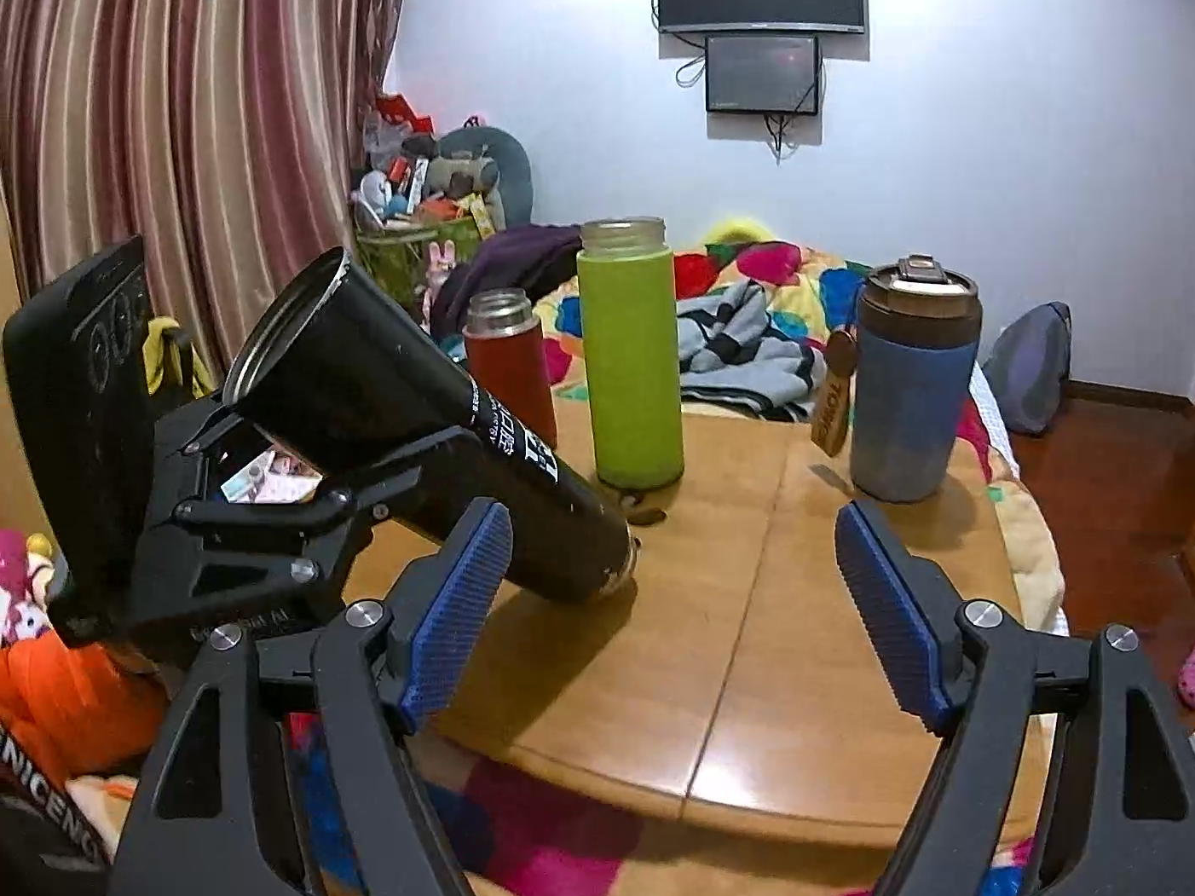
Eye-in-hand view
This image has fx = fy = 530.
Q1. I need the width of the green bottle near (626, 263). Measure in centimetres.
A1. 6.0 centimetres

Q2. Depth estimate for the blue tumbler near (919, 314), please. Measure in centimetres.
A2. 27.1 centimetres

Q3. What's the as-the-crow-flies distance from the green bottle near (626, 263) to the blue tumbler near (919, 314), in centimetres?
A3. 17.2 centimetres

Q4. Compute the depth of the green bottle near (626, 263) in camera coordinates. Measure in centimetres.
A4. 30.6 centimetres

